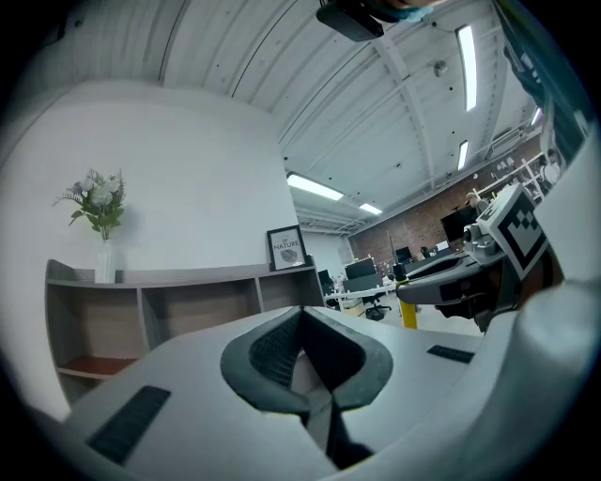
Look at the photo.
In this photo, does pixel [376, 199] lie less than 2000 millimetres from the point the shot was taken from? (yes/no) no
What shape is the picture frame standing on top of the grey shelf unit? Rectangular
please estimate depth for pixel [181, 317] about 388 millimetres
Which sits further from the lens, the wall shelf at [178, 309] or pixel [177, 196]? pixel [177, 196]
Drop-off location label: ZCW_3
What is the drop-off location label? ZCW_3
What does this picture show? A fisheye view of an office-like room with a gripper in front, a grey shelf unit holding a vase of flowers and a framed print, and desks with monitors in the background.
